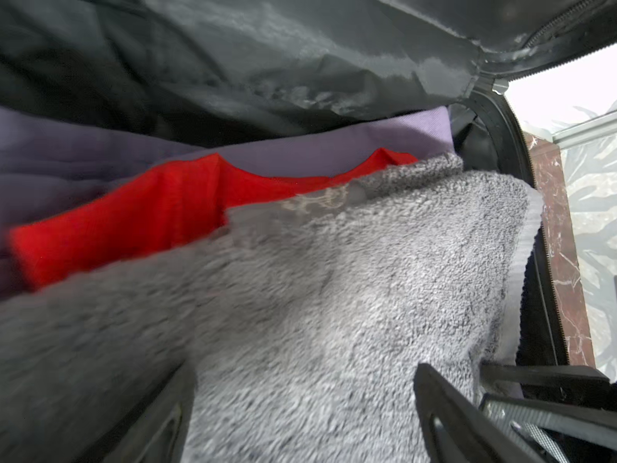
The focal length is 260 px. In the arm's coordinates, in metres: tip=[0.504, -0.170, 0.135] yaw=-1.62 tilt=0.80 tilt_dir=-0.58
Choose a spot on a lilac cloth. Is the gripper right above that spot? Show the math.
Lilac cloth: pixel (19, 166)
Where the gripper would land: (288, 371)
Offset right in the picture ≈ -0.096 m
Offset up in the picture ≈ 0.070 m
Picture right, in the arm's axes = (cos(yaw), sin(yaw)) = (cos(-1.62), sin(-1.62)) = (-0.049, -0.999)
Picture up, in the arm's axes = (-sin(yaw), cos(yaw)) = (0.999, -0.049)
Move = offset right × picture right + offset up × picture up = -0.096 × (-0.049, -0.999) + 0.070 × (0.999, -0.049) = (0.075, 0.092) m
New position = tip + move = (0.504, -0.170) + (0.075, 0.092) = (0.579, -0.078) m
Length of the move = √(0.075² + 0.092²) = 0.119 m
Lined up (within 0.02 m)? 0.119 ≥ 0.02, so no
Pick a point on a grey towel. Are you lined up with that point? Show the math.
Grey towel: pixel (361, 280)
Where the gripper would land: (288, 371)
Offset right in the picture ≈ 0.039 m
Offset up in the picture ≈ 0.034 m
Picture right, in the arm's axes = (cos(yaw), sin(yaw)) = (cos(-1.62), sin(-1.62)) = (-0.049, -0.999)
Picture up, in the arm's axes = (-sin(yaw), cos(yaw)) = (0.999, -0.049)
Move = offset right × picture right + offset up × picture up = 0.039 × (-0.049, -0.999) + 0.034 × (0.999, -0.049) = (0.032, -0.041) m
New position = tip + move = (0.504, -0.170) + (0.032, -0.041) = (0.536, -0.211) m
Length of the move = √(0.032² + (-0.041)²) = 0.052 m
Lined up (within 0.02 m)? 0.052 ≥ 0.02, so no
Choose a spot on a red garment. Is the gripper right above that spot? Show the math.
Red garment: pixel (165, 209)
Where the gripper would land: (288, 371)
Offset right in the picture ≈ -0.049 m
Offset up in the picture ≈ 0.063 m
Picture right, in the arm's axes = (cos(yaw), sin(yaw)) = (cos(-1.62), sin(-1.62)) = (-0.049, -0.999)
Picture up, in the arm's axes = (-sin(yaw), cos(yaw)) = (0.999, -0.049)
Move = offset right × picture right + offset up × picture up = -0.049 × (-0.049, -0.999) + 0.063 × (0.999, -0.049) = (0.065, 0.046) m
New position = tip + move = (0.504, -0.170) + (0.065, 0.046) = (0.569, -0.124) m
Length of the move = √(0.065² + 0.046²) = 0.080 m
Lined up (within 0.02 m)? 0.080 ≥ 0.02, so no
